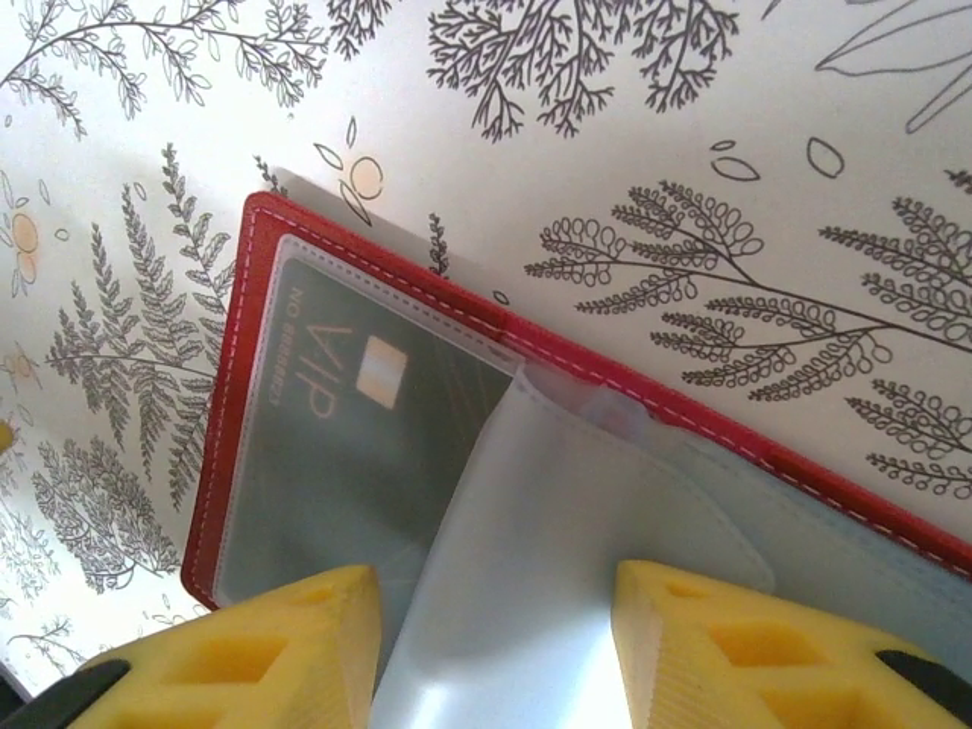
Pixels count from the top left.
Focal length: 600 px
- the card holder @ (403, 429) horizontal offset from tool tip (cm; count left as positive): 1.6
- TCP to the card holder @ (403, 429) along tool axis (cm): 2.1
